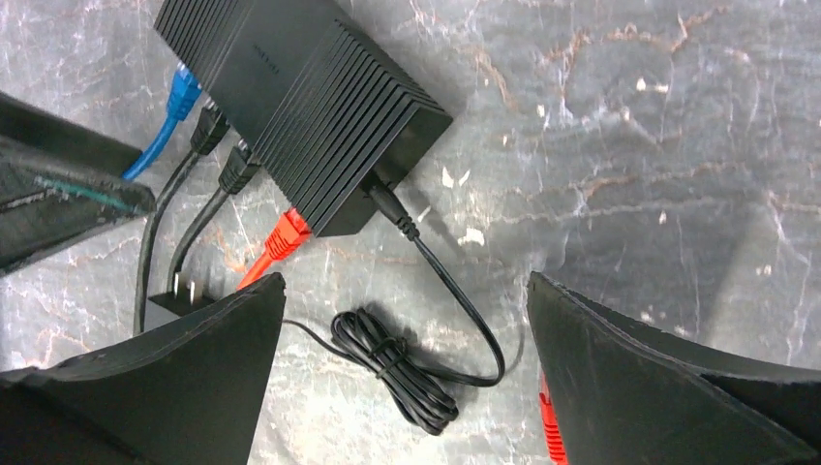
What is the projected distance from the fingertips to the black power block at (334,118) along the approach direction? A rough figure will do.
2 in ahead.

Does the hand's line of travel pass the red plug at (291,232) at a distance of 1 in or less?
no

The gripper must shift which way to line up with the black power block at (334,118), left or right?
That's left.

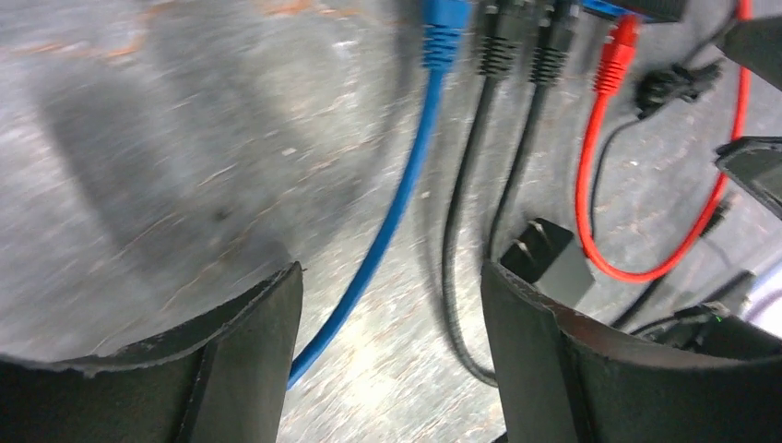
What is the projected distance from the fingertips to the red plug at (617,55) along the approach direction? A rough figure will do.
4 in ahead.

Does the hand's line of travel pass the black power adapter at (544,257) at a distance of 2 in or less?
no

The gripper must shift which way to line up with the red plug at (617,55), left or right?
That's right.

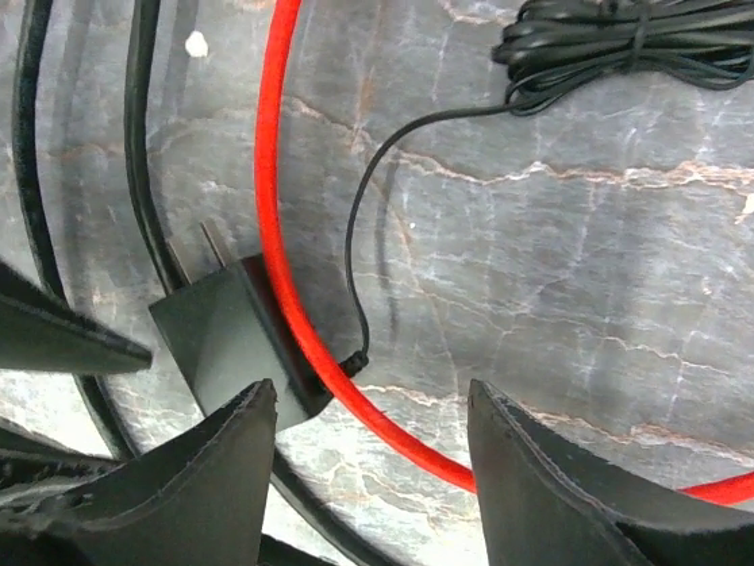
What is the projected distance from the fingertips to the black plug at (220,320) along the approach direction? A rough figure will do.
1 in ahead.

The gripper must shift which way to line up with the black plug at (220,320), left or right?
That's left.

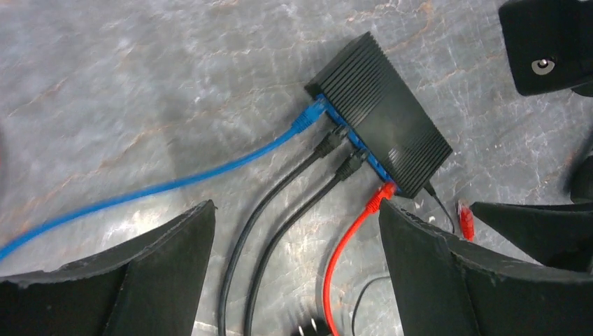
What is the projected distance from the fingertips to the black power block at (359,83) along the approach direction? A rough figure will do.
5 in ahead.

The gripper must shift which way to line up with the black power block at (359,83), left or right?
That's right.

